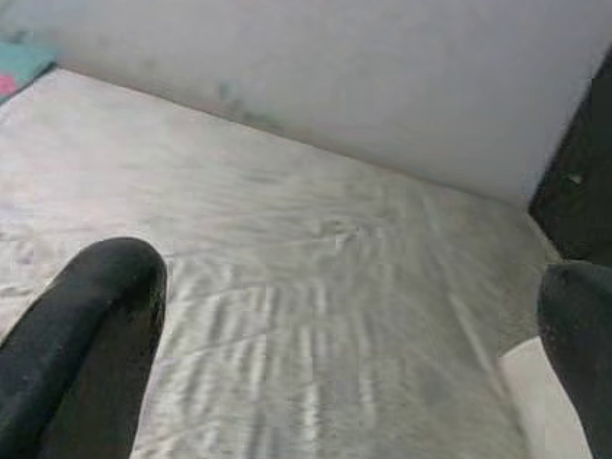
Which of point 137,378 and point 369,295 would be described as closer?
point 137,378

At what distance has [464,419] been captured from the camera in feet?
2.444

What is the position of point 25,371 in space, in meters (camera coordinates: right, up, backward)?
(-0.030, -0.015, -0.064)

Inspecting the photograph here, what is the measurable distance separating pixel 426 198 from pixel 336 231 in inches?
14.70

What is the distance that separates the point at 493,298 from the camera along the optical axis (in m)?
1.051

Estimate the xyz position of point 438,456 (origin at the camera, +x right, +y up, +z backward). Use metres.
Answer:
(0.152, -0.261, -0.670)

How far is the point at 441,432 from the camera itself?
708mm

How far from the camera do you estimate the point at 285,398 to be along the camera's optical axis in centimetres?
67.4

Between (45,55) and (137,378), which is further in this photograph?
(45,55)

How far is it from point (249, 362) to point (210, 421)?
0.362 ft

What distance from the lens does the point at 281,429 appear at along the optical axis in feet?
2.072

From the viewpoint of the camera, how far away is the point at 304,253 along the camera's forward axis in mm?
980

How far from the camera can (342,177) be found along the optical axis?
1330 mm

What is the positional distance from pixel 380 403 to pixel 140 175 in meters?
0.591

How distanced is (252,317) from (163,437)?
9.34 inches

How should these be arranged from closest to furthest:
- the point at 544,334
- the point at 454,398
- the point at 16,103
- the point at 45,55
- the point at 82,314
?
the point at 82,314 < the point at 544,334 < the point at 454,398 < the point at 16,103 < the point at 45,55

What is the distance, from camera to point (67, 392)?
6.4 centimetres

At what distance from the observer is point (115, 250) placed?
0.299 feet

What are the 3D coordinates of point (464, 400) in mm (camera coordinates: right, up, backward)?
(211, -227, -778)

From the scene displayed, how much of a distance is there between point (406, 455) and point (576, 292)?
62.0 cm

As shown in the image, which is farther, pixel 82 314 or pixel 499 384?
pixel 499 384

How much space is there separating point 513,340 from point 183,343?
21.35 inches

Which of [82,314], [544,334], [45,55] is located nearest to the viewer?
[82,314]
